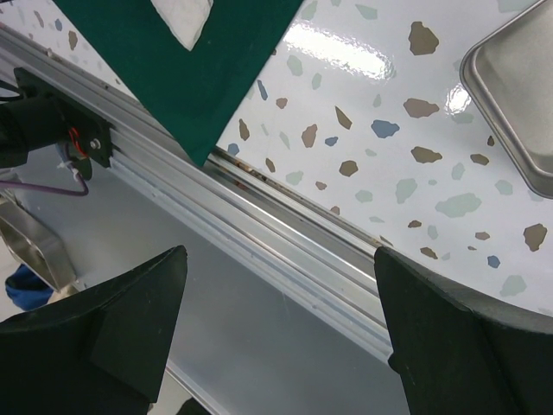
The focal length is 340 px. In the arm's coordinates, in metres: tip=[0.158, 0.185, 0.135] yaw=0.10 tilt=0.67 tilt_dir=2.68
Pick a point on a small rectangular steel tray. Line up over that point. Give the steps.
Small rectangular steel tray: pixel (507, 69)
Going straight down, the gripper lands at: (383, 161)
Error right in the image ~ 0.059 m
Error up in the image ~ 0.065 m
Image right, in the arm's axes = (cos(yaw), sin(yaw)) = (cos(0.10), sin(0.10)) = (0.995, 0.100)
Image up, in the arm's axes = (-sin(yaw), cos(yaw)) = (-0.100, 0.995)
Move = error right * image right + error up * image up = 0.059 * (0.995, 0.100) + 0.065 * (-0.100, 0.995) = (0.052, 0.071) m
Goal = tip + move = (0.158, 0.185) + (0.052, 0.071) = (0.210, 0.256) m
Distance to move = sqrt(0.052**2 + 0.071**2) = 0.088 m
Lined up already (within 0.02 m)? 0.088 >= 0.02, so no
